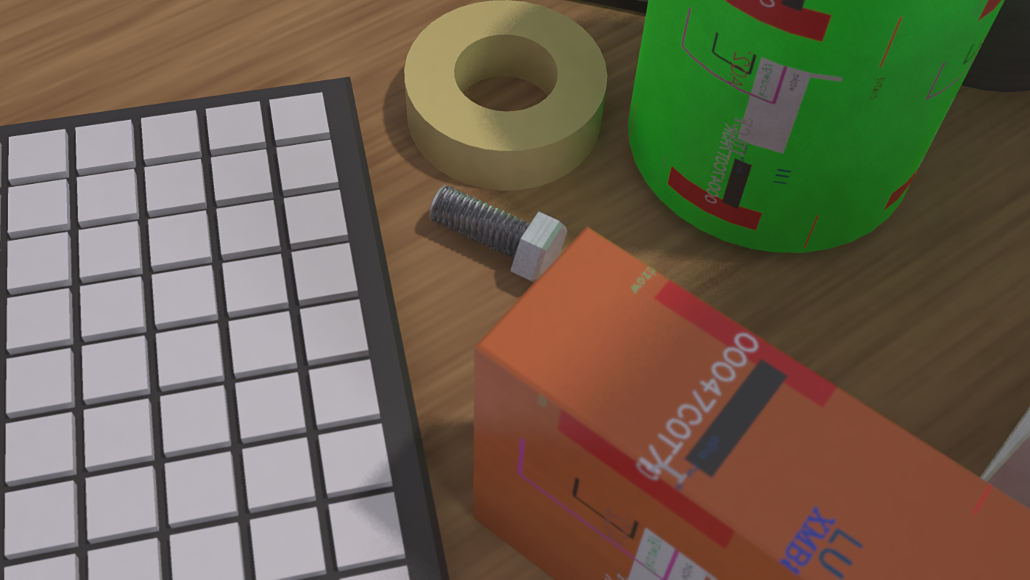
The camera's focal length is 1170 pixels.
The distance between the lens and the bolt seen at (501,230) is 13.2 in.
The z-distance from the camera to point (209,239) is 12.9 in.
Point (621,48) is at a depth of 15.5 in.
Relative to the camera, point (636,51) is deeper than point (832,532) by 7.3 in.
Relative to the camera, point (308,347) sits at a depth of 12.1 in.
